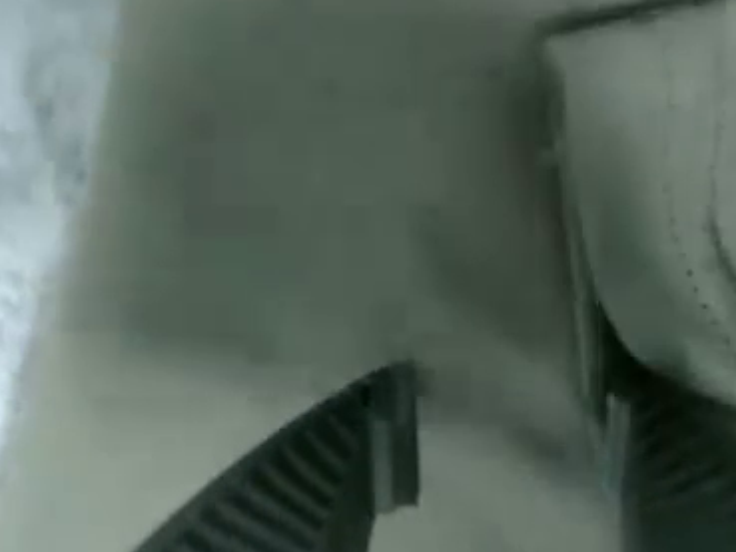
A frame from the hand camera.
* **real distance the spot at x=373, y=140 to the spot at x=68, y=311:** 52 millimetres
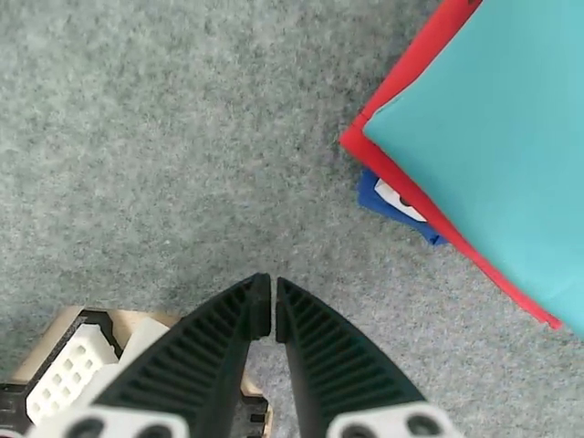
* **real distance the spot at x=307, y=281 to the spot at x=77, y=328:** 130 millimetres
